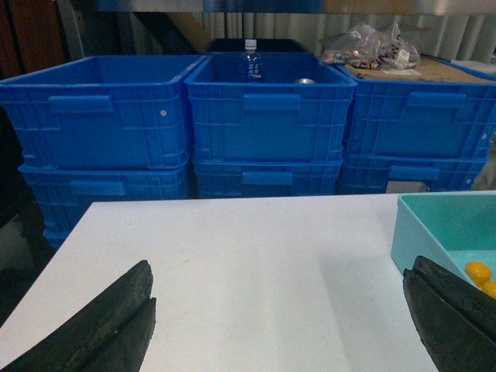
<question>What forward distance along the gripper's pointing direction separates the fingertips from the blue box near column 418, row 232, in cm? No need to be exact. Just the number.</question>
<answer>23</answer>
<question>My fingers vs the blue box near column 418, row 232: how far apart, left to right, in cm? No need to be exact.</question>
<answer>right by 19</answer>
